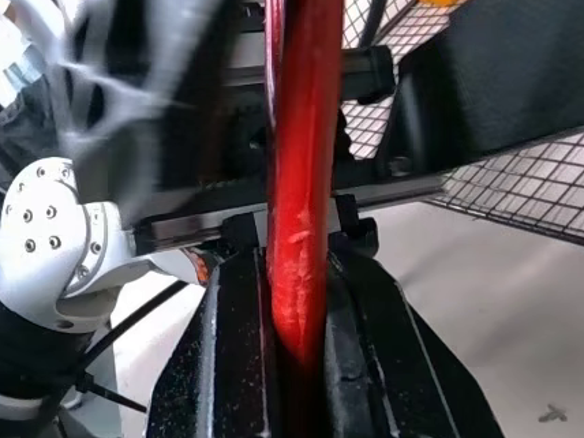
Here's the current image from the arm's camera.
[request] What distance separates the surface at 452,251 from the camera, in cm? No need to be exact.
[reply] 27 centimetres
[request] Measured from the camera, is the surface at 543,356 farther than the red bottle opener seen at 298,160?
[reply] Yes
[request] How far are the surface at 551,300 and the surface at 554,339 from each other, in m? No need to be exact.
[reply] 0.02 metres
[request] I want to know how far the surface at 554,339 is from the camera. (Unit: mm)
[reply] 212 millimetres
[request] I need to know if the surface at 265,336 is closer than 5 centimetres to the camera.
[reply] No
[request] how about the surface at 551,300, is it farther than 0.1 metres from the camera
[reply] Yes
